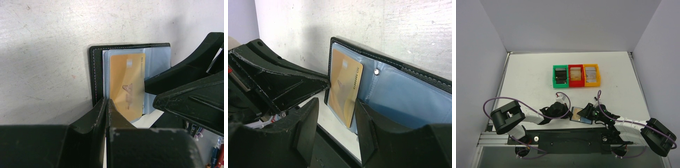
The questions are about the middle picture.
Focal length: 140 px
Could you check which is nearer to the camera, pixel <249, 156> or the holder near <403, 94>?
pixel <249, 156>

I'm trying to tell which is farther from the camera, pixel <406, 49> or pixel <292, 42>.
pixel <292, 42>

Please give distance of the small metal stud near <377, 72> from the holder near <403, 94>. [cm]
2.9 centimetres

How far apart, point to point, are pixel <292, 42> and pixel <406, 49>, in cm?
25.7 centimetres

